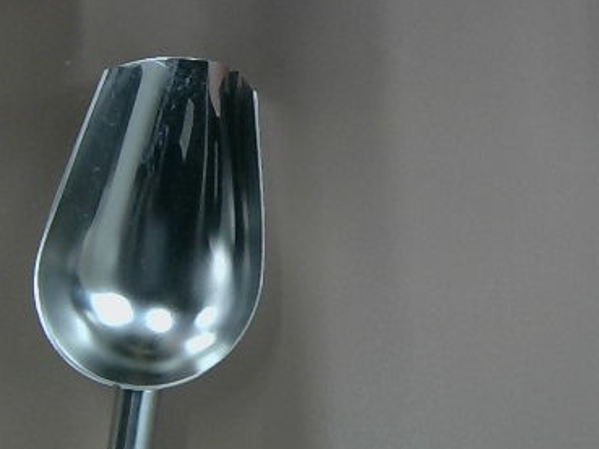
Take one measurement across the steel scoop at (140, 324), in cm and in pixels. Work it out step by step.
True size ≈ 8.7 cm
Edge pixels: (41, 324), (249, 324)
Apparent size = 249 - 41 = 208 px
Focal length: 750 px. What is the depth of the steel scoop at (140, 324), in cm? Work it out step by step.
Distance = focal length · true size / apparent size = 750 · 8.7 / 208 = 31.4 cm
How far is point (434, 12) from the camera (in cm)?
34.8
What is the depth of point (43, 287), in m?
0.320
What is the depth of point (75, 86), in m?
0.353
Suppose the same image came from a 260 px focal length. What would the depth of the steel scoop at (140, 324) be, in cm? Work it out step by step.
Distance = focal length · true size / apparent size = 260 · 8.7 / 208 = 10.9 cm
